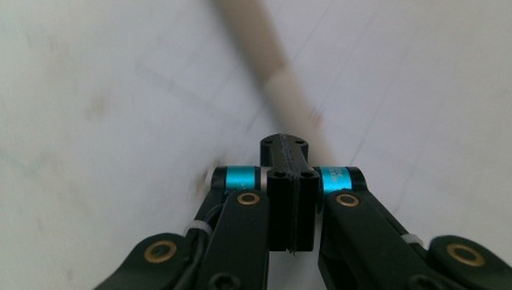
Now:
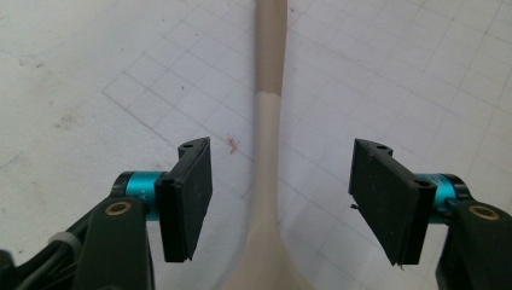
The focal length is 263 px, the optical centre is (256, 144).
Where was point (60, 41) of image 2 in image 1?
[73, 9]
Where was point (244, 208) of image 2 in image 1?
hidden
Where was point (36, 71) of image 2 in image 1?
[50, 48]
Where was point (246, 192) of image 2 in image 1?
hidden
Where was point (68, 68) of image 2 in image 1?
[88, 40]
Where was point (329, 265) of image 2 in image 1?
hidden
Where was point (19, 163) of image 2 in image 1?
[49, 160]
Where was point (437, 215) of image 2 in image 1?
on the gripper
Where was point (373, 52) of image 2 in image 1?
out of view
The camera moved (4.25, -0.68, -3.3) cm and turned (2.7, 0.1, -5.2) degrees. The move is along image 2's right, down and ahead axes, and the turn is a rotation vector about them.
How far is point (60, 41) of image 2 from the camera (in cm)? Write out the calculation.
Same point in image 1: (73, 9)
Lens distortion: small
Corrected for the turn = (73, 9) rotated by (-2.7, -0.1, 5.2) degrees = (89, 9)
Shift in y = 9 − 41 = -32 px
Pixels from centre = 9 − 144 = -135 px
Depth = (focal length × move down − pixels from centre × move ahead) / shift = (263 × (-0.68) − (-135) × (-3.3)) / (-32) = (-178.84 − 445.5) / (-32) = -624.34 / (-32) = 19.5 cm
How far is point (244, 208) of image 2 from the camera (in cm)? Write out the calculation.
Same point in image 1: hidden, so can't triangulate
Estimated depth ≈ 14.2 cm
